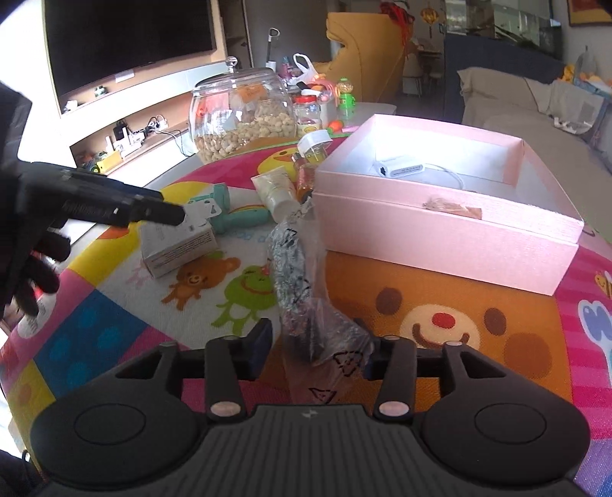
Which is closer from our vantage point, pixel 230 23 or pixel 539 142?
pixel 539 142

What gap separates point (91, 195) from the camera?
0.135 metres

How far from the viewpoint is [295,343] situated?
0.374 feet

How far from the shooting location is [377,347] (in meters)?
0.093

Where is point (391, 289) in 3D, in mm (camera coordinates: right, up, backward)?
(56, -22, -192)

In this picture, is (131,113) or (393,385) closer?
(393,385)

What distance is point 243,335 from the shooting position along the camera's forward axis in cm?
17.5

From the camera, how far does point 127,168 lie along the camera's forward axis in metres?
1.658

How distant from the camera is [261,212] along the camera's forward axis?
268 millimetres

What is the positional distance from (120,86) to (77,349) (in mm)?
2225

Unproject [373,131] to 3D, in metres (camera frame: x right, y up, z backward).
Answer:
(0.075, 0.151, -0.313)

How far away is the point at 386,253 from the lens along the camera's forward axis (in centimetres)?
20.7

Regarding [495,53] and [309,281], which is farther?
[495,53]

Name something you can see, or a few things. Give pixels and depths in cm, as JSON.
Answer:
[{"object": "pink box", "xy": [440, 245], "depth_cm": 18.2}, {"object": "cream tube", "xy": [275, 187], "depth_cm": 27.1}, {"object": "white adapter", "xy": [402, 170], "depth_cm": 31.3}, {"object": "orange bottle", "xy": [306, 172], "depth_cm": 29.0}]

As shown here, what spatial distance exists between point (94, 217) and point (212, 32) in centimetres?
284.0

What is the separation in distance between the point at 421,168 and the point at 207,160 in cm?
50.8

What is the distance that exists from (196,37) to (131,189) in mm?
2633

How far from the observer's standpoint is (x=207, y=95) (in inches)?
21.98
